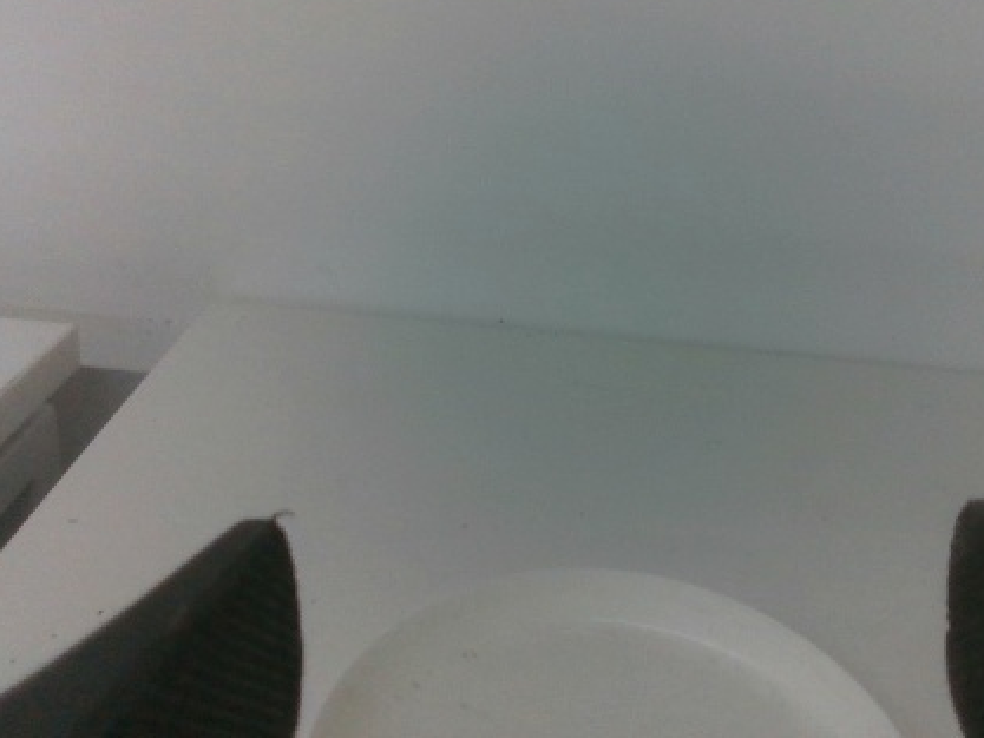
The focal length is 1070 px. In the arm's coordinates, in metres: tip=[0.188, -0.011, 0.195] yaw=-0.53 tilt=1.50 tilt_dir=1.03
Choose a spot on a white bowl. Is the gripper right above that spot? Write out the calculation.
White bowl: pixel (591, 656)
Going straight down, the gripper lands: below the image
Offset right in the image ≈ 0.026 m
Offset up in the image ≈ 0.211 m
Image right, in the arm's axes = (cos(yaw), sin(yaw)) = (cos(-0.53), sin(-0.53)) = (0.863, -0.506)
Image up, in the arm's axes = (-sin(yaw), cos(yaw)) = (0.506, 0.863)
Move = offset right * image right + offset up * image up = 0.026 * (0.863, -0.506) + 0.211 * (0.506, 0.863) = (0.129, 0.169) m
Target = tip + move = (0.188, -0.011) + (0.129, 0.169) = (0.317, 0.158) m
Length of the move = sqrt(0.129^2 + 0.169^2) = 0.213 m
Lined up (within 0.02 m)? 0.213 >= 0.02, so no
